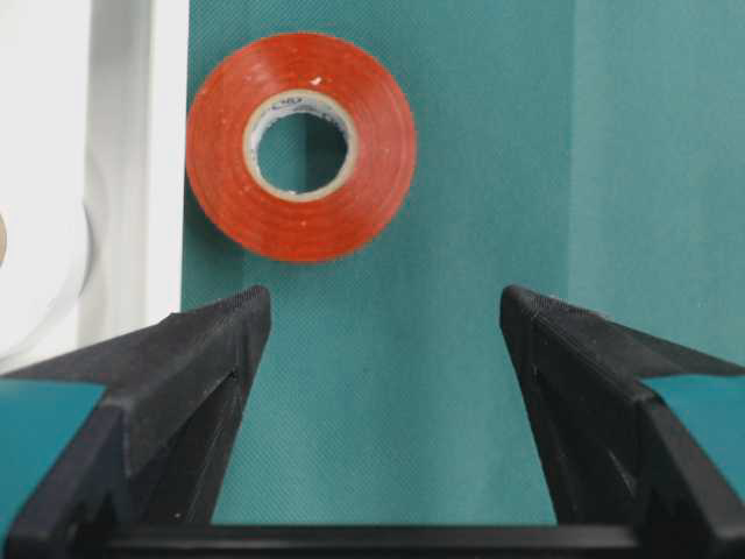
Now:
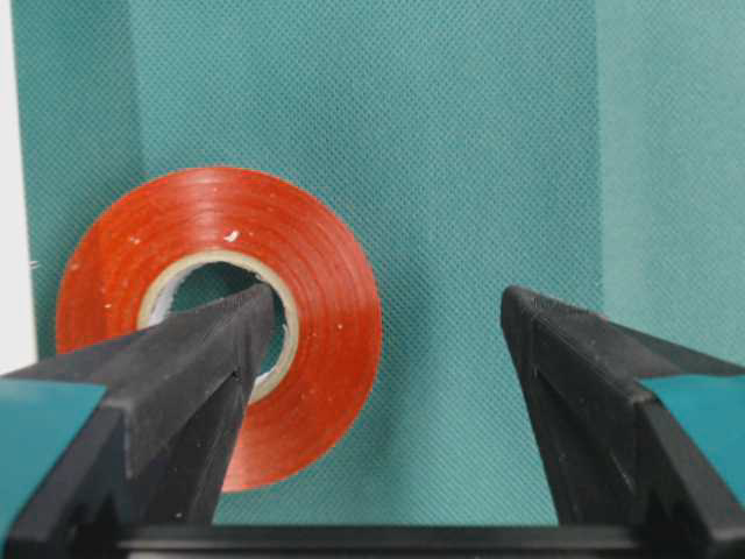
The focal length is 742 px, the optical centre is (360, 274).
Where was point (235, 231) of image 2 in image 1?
[318, 77]
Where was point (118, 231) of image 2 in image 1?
[236, 70]
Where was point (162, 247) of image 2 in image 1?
[266, 84]
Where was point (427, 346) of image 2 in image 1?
[442, 187]
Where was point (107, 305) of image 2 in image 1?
[224, 121]
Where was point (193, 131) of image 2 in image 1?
[287, 22]
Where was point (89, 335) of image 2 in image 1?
[208, 141]
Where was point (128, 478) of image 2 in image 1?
on the gripper
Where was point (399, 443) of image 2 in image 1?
[418, 255]
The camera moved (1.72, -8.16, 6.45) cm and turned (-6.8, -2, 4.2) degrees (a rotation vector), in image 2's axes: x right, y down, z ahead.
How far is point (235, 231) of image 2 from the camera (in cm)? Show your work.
Match in image 1: (318, 77)
Lens distortion: small
With the camera's turn undone = (318, 77) rotated by (6.8, 2, -4.2) degrees = (325, -17)
Disparity in y = -17 − 231 = -248 px
Pixels from centre = -17 − 274 = -291 px
Depth = (focal length × move down − pixels from centre × move ahead) / disparity = (742 × (-8.16) − (-291) × 6.45) / (-248) = (-6054.72 − (-1876.95)) / (-248) = -4177.77 / (-248) = 16.8 cm
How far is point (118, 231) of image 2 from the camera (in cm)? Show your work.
Match in image 1: (236, 70)
Lens distortion: small
With the camera's turn undone = (236, 70) rotated by (6.8, 2, -4.2) degrees = (240, -18)
Disparity in y = -18 − 231 = -249 px
Pixels from centre = -18 − 274 = -292 px
Depth = (focal length × move down − pixels from centre × move ahead) / disparity = (742 × (-8.16) − (-292) × 6.45) / (-249) = (-6054.72 − (-1883.4)) / (-249) = -4171.32 / (-249) = 16.8 cm
